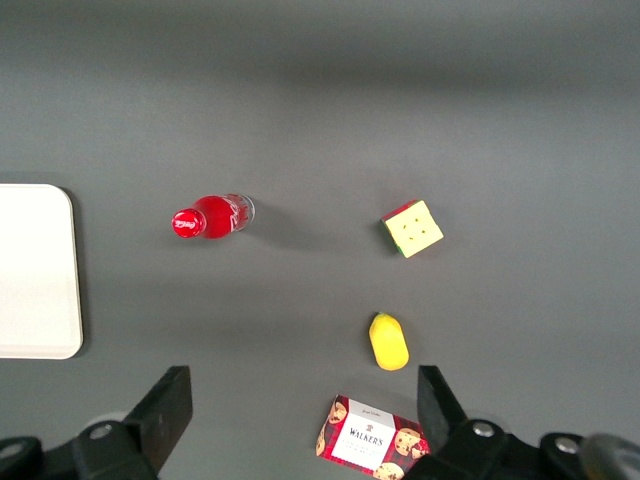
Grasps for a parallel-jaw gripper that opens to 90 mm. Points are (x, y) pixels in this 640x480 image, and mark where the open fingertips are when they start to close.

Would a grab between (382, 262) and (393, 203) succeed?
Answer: No

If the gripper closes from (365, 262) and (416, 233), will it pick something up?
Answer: No

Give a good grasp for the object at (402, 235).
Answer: [[384, 240], [433, 213]]

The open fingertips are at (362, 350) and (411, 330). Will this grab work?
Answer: Yes

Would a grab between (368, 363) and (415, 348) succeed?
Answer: Yes

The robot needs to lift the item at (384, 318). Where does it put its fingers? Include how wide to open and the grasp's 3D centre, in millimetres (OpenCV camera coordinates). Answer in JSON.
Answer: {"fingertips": [[364, 344], [409, 333]], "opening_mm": 66, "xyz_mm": [90, 142, 555]}

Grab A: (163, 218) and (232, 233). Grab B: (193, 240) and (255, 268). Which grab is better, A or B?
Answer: A

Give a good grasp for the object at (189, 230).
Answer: [[165, 211], [227, 241]]

